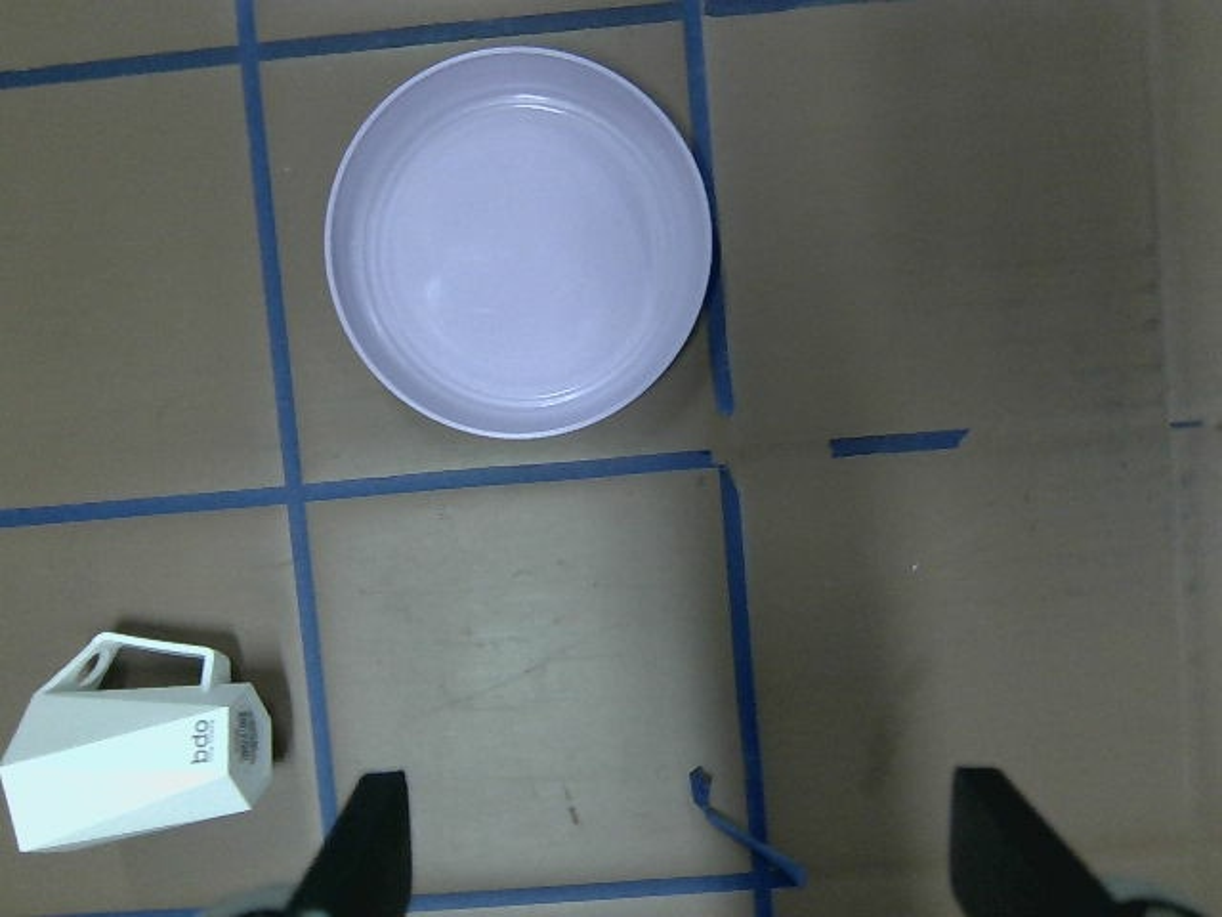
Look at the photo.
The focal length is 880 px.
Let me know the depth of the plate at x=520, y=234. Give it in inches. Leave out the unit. 18.7
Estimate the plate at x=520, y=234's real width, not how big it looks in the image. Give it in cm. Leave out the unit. 20.2
